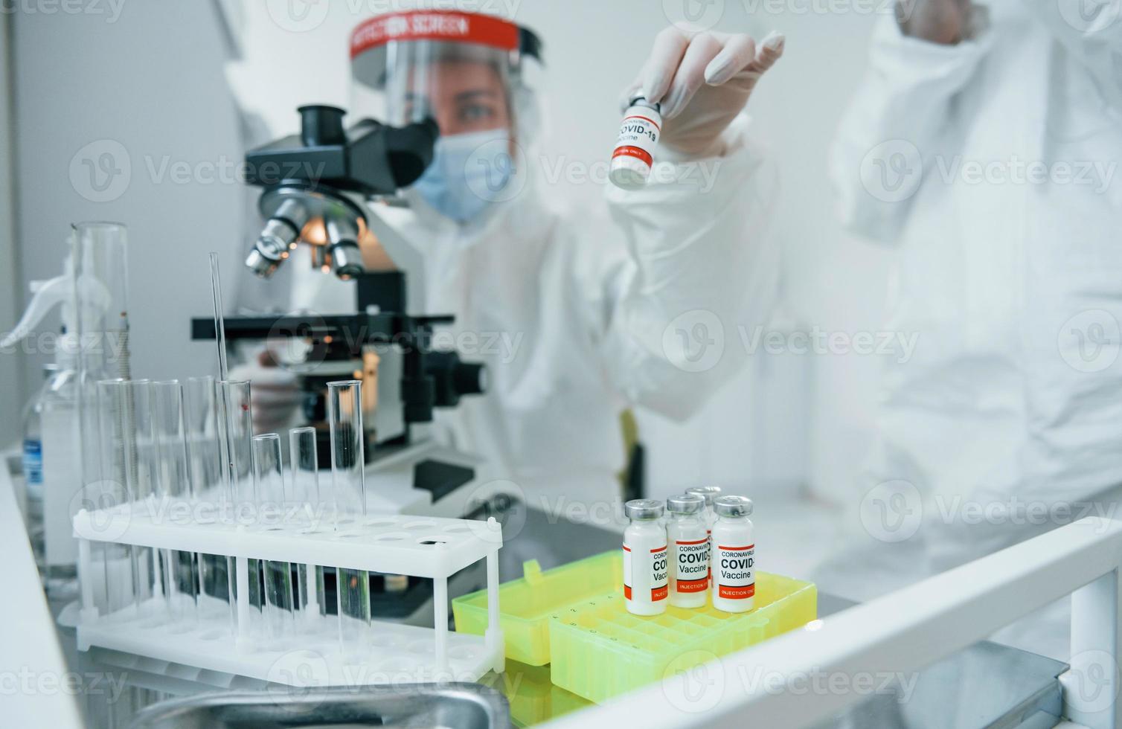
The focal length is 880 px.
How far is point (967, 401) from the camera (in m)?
0.68
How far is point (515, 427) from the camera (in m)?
0.99
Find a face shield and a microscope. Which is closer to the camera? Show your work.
Face shield: pixel (450, 95), depth ≈ 82.2 cm
Microscope: pixel (377, 324), depth ≈ 56.4 cm
Compare the depths: 56.4 < 82.2
Answer: microscope
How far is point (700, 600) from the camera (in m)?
0.42
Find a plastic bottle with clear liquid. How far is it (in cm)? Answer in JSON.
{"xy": [33, 468], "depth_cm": 53.2}
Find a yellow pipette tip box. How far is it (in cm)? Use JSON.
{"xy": [624, 638], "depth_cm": 38.8}
